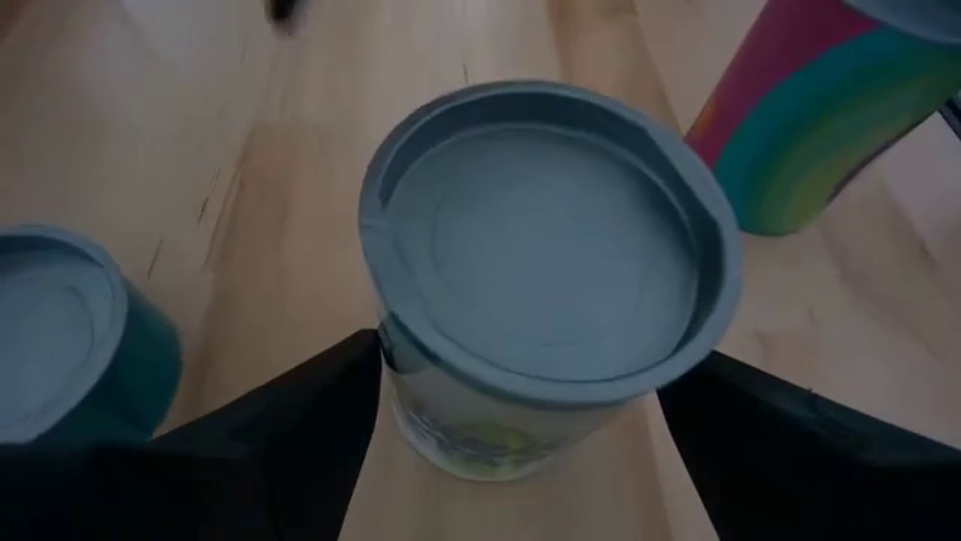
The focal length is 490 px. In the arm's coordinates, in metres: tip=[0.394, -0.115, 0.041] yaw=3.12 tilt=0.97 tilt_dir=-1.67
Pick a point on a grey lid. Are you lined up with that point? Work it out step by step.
Grey lid: at (550, 256)
Spot straight below the gripper: (528, 359)
Gap right in the image ≈ -0.002 m
Gap up in the image ≈ 0.003 m
Image right, in the arm's axes = (cos(yaw), sin(yaw)) = (cos(3.12), sin(3.12)) = (-1.000, 0.022)
Image up, in the arm's axes = (-sin(yaw), cos(yaw)) = (-0.022, -1.000)
Move = gap right × image right + gap up × image up = -0.002 × (-1.000, 0.022) + 0.003 × (-0.022, -1.000) = (0.002, -0.003) m
Goal = tip + move = (0.394, -0.115) + (0.002, -0.003) = (0.396, -0.118) m
Length of the move = √(0.002² + (-0.003)²) = 0.004 m
Lined up (within 0.02 m)? 0.004 < 0.02, so yes
